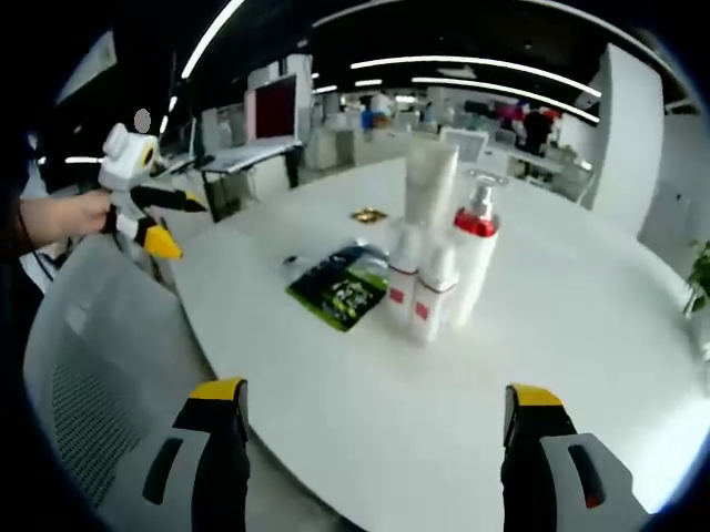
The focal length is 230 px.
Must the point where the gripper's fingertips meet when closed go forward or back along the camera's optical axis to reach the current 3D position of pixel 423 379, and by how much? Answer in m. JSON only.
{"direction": "forward", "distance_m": 0.075}

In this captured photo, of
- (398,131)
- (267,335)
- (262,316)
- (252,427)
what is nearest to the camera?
(252,427)

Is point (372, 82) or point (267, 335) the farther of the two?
point (372, 82)

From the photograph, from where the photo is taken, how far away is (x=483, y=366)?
0.208 m

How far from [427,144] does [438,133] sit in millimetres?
2634

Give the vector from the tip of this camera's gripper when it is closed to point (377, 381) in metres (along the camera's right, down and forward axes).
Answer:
(-0.004, 0.041, 0.075)

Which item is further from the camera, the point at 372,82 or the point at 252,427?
the point at 372,82

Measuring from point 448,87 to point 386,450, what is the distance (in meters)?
4.699

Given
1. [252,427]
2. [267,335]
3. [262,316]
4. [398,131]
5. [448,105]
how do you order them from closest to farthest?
[252,427] → [267,335] → [262,316] → [398,131] → [448,105]

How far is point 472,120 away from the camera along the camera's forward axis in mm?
3076

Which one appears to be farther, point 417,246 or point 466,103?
point 466,103

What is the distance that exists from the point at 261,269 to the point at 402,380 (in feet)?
0.866

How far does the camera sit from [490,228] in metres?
0.171

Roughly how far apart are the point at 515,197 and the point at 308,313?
706mm

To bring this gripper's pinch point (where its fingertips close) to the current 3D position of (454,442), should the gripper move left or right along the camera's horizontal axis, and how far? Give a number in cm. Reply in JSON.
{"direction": "right", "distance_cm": 5.9}

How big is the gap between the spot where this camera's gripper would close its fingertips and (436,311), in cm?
8.4

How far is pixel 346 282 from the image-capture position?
306mm

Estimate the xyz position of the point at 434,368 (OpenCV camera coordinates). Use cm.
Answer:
(6.3, 8.8, 21.1)

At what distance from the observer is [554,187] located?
5.085 ft

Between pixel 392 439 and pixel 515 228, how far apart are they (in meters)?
0.481

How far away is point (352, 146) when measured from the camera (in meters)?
3.040

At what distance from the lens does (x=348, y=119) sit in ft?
8.615

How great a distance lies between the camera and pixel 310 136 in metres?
3.178

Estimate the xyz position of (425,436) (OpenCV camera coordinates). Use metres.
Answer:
(0.046, 0.132, 0.160)

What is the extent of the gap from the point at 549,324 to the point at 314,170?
3684 mm

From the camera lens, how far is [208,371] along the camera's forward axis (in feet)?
0.670

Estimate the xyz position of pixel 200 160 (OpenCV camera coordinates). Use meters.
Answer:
(-0.620, -0.433, 0.613)
